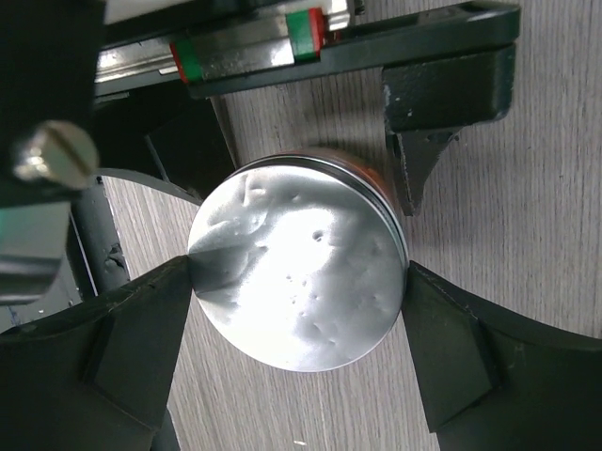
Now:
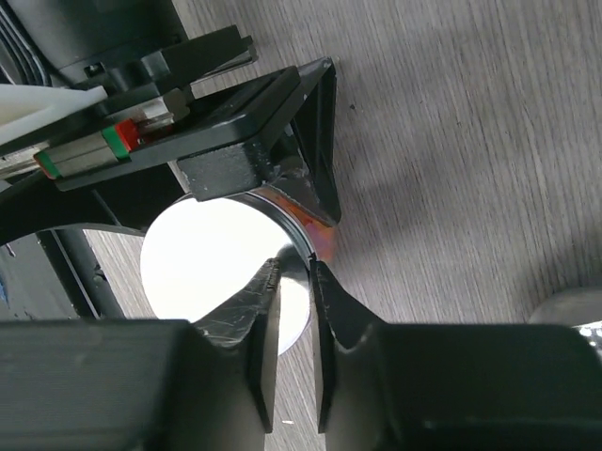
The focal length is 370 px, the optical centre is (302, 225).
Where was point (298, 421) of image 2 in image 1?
[312, 443]
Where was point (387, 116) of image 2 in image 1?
[489, 155]
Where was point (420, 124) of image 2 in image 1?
[521, 170]
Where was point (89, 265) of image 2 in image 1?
[103, 247]
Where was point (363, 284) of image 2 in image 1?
hidden
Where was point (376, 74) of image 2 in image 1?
hidden
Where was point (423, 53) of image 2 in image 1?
[544, 99]
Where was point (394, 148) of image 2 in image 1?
[488, 189]
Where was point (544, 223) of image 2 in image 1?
out of view
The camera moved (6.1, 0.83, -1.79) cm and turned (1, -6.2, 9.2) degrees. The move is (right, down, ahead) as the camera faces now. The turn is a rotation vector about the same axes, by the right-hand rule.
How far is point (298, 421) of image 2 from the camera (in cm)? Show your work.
Same point in image 1: (312, 443)
Lens distortion: small
With the camera's turn undone = (312, 443) rotated by (-1, 6.2, -9.2) degrees = (389, 447)
Parallax in x = 389 - 298 = 91 px
Pixels from centre = 389 - 302 = 87 px
Depth = (focal length * move right - pixels from centre * move ahead) / parallax = (370 * 6.1 - 87 * (-1.79)) / 91 = (2257 - (-155.73)) / 91 = 2412.73 / 91 = 26.5 cm
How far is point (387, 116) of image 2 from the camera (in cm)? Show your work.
Same point in image 1: (489, 155)
Lens distortion: small
With the camera's turn undone = (489, 155) rotated by (-1, 6.2, -9.2) degrees = (527, 124)
Parallax in x = 527 - 387 = 140 px
Pixels from centre = 527 - 302 = 225 px
Depth = (focal length * move right - pixels from centre * move ahead) / parallax = (370 * 6.1 - 225 * (-1.79)) / 140 = (2257 - (-402.75)) / 140 = 2659.75 / 140 = 19.0 cm
